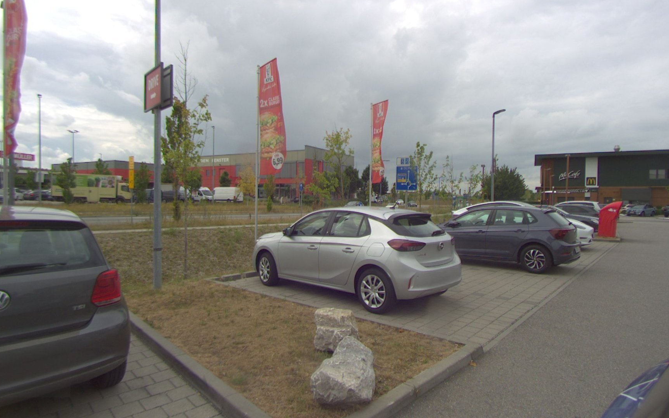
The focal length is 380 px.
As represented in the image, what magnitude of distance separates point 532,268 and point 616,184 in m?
67.2

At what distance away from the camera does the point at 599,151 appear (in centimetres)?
6162

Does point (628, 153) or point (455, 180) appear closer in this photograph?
point (455, 180)

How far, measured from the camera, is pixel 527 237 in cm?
869

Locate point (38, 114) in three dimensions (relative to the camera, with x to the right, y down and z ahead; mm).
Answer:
(-29174, -8969, 36880)

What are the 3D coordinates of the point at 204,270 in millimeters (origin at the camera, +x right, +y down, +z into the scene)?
(-4680, 2125, 13721)

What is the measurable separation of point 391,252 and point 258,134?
10726 millimetres

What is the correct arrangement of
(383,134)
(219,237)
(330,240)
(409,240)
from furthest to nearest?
1. (383,134)
2. (219,237)
3. (330,240)
4. (409,240)

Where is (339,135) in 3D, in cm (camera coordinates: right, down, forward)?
(22, -305, 1651)

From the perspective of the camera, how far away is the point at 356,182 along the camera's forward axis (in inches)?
3048

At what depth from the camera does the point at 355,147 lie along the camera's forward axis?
55.4 ft

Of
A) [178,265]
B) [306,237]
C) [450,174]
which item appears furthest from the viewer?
[450,174]

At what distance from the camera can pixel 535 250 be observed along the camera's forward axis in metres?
8.72

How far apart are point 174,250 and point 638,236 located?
19.6 metres

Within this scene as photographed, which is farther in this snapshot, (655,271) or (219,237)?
(219,237)

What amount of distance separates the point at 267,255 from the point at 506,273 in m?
5.11

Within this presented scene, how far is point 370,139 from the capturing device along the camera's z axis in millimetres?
20136

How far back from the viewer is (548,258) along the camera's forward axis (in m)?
8.42

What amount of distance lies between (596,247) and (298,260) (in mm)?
11267

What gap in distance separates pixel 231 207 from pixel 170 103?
41.6m

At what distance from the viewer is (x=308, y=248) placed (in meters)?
6.31

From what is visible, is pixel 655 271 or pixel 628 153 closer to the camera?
pixel 655 271

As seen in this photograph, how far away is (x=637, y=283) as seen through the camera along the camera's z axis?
7247 millimetres
